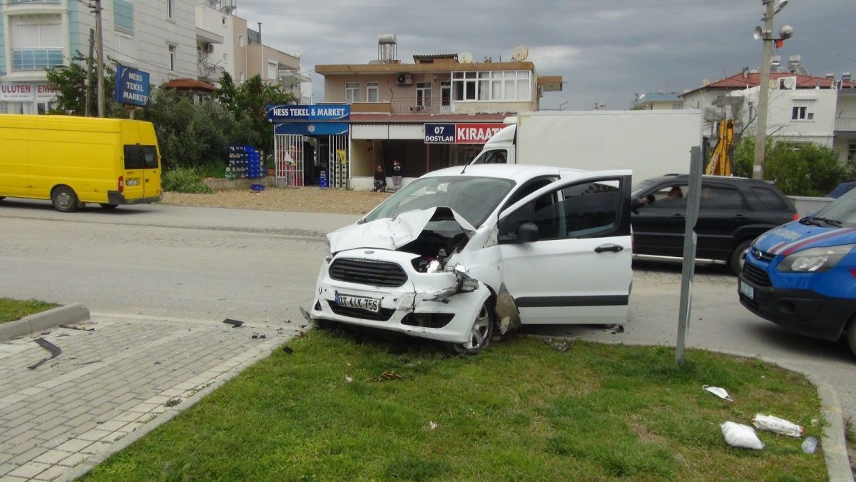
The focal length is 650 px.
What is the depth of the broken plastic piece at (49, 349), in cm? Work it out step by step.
Endpoints: (27, 368), (61, 348)
Real size ≈ 35.1 cm
Apparent size = √((61 − 27)² + (368 − 348)²) = 39 px
Distance from the camera = focal length × real size ÷ apparent size = 650 × 35.1 ÷ 39 = 585.0 cm
